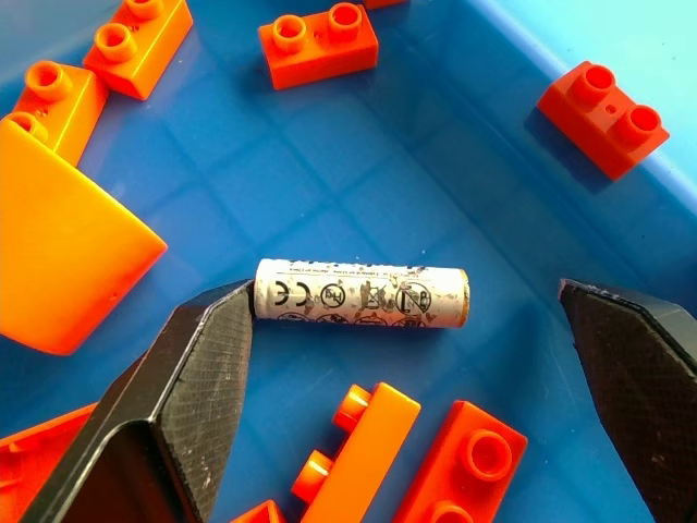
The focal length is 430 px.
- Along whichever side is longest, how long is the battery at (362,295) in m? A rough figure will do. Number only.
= 0.05
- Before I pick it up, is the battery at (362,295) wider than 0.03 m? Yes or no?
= No
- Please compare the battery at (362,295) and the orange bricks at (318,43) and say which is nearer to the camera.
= battery
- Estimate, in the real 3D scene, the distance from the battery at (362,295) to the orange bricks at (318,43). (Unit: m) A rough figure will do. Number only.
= 0.08
